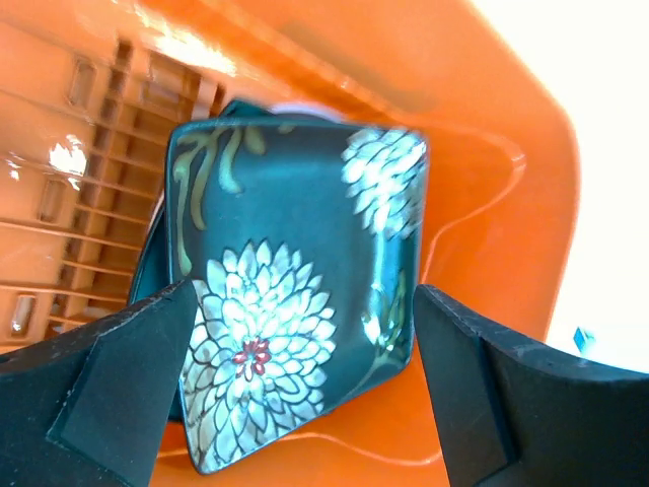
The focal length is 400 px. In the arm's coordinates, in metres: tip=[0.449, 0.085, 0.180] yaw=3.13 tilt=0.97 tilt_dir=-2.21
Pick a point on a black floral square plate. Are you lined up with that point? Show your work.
Black floral square plate: pixel (294, 217)
Going straight down, the gripper lands at: (214, 263)
Gap right in the picture: about 0.051 m
Gap up in the picture: about 0.022 m
Picture right, in the arm's axes = (cos(yaw), sin(yaw)) = (cos(3.13), sin(3.13)) = (-1.000, 0.012)
Picture up, in the arm's axes = (-sin(yaw), cos(yaw)) = (-0.012, -1.000)
Move = gap right * picture right + gap up * picture up = 0.051 * (-1.000, 0.012) + 0.022 * (-0.012, -1.000) = (-0.051, -0.021) m
Target = tip + move = (0.449, 0.085) + (-0.051, -0.021) = (0.398, 0.064) m
Distance to move = sqrt((-0.051)^2 + (-0.021)^2) = 0.055 m
Lined up (within 0.02 m)? 0.055 >= 0.02, so no
